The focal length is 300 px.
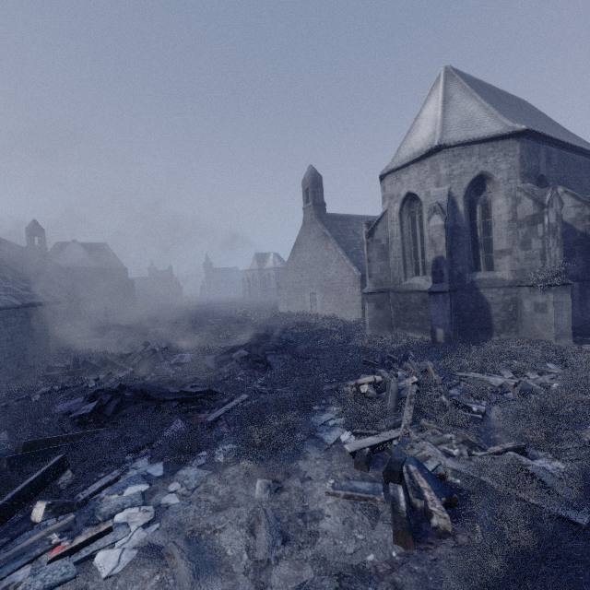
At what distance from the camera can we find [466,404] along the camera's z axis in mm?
6016

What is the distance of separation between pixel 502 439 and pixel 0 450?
26.5 feet

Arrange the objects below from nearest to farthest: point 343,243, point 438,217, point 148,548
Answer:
point 148,548 < point 438,217 < point 343,243

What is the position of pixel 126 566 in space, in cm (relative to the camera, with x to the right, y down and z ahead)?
(-178, 287, 311)

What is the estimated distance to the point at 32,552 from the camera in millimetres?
3314

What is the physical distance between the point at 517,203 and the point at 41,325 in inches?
868

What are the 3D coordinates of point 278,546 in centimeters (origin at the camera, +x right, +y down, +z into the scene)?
(-18, 278, 326)

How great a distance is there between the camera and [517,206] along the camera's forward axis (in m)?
10.5

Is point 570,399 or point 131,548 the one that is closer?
point 131,548

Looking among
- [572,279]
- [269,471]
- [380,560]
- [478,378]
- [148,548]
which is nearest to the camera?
[380,560]

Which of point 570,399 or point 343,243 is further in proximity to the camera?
point 343,243

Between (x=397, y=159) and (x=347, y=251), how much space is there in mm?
9975

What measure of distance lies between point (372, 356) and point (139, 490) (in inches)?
288

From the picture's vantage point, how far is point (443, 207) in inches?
410

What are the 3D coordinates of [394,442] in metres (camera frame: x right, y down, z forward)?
(1.65, 2.46, 4.91)

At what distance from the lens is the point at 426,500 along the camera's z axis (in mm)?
3545

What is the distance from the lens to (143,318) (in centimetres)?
3638

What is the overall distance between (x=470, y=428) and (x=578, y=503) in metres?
1.82

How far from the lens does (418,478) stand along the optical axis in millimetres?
3943

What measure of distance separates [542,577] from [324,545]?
6.36 ft

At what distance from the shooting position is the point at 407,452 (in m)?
4.52

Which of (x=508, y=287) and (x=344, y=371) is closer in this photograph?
(x=344, y=371)

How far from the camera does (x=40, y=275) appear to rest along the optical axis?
75.2ft
